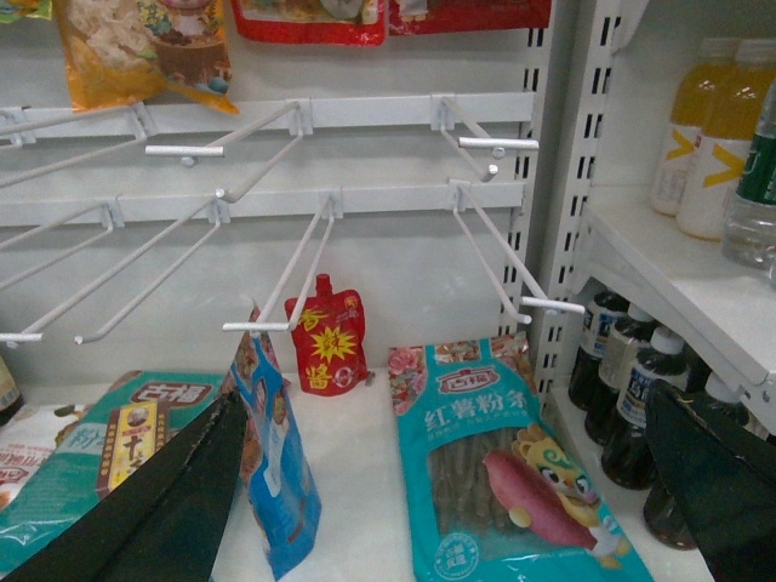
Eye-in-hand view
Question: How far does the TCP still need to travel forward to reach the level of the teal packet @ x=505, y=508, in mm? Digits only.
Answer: 220

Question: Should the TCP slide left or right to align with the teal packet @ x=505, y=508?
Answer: right

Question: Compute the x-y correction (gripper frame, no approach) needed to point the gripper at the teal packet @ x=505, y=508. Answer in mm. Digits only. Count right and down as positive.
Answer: 93, 329

